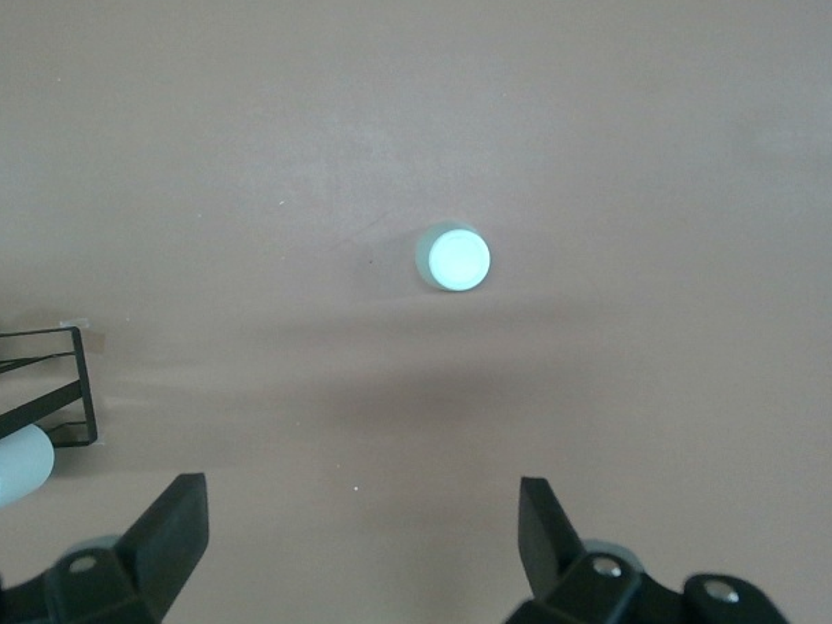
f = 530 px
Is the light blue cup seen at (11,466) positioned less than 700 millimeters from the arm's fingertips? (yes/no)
yes
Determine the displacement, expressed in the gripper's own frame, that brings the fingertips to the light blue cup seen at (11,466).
325 millimeters left, 120 millimeters down, 281 millimeters forward
